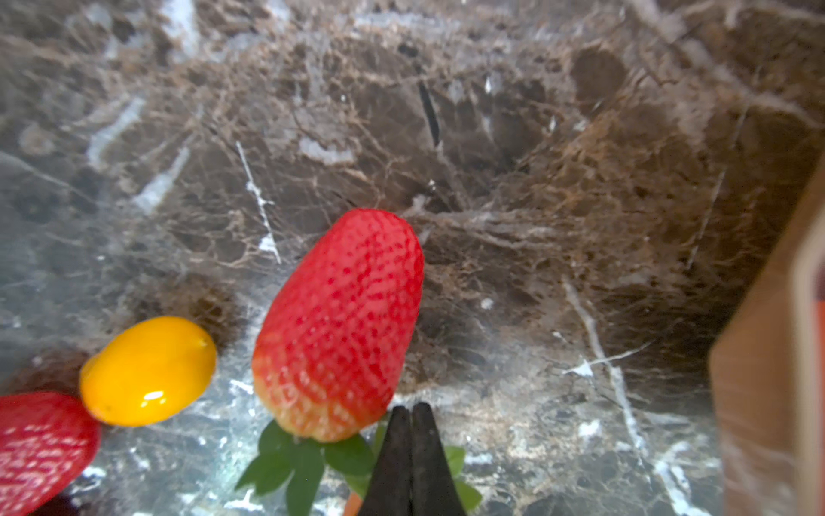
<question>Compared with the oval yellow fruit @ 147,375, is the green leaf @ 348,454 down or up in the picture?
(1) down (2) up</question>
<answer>(1) down</answer>
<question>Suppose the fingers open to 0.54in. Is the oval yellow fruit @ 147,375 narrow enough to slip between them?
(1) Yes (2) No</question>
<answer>(2) No</answer>
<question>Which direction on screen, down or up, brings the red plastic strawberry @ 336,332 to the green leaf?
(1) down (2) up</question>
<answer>(1) down</answer>
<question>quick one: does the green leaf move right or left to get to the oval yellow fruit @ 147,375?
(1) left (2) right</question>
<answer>(1) left</answer>
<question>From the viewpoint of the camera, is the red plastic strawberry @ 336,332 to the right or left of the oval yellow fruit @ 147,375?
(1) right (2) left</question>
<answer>(1) right</answer>
